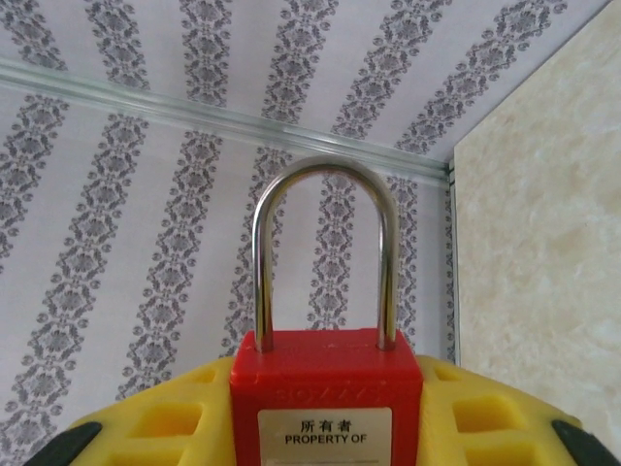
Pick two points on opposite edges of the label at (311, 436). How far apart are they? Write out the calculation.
Real size ≈ 2.7 cm
Opposite edges: (259, 436), (391, 436)
Apparent size = 391 − 259 = 132 px
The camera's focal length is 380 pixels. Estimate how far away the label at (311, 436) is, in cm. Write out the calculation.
Distance from the camera = focal length × real size / apparent size = 380 × 2.7 / 132 = 7.8 cm
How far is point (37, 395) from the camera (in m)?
0.53
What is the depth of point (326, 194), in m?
0.74
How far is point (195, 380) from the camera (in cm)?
7.9
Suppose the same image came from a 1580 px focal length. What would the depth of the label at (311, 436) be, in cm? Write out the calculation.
Distance from the camera = focal length × real size / apparent size = 1580 × 2.7 / 132 = 32.3 cm
